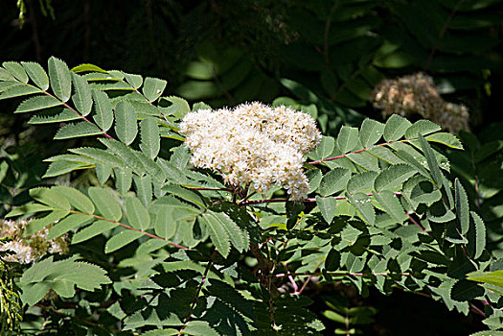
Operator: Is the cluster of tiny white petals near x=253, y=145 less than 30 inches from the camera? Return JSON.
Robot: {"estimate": true}
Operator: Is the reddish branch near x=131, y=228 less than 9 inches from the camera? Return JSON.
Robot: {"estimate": false}
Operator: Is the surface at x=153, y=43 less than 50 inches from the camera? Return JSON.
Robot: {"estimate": true}
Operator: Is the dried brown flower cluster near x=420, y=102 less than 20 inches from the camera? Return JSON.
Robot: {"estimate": false}
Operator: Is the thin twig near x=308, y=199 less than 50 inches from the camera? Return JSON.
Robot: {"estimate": true}
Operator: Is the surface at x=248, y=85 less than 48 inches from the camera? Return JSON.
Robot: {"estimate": true}
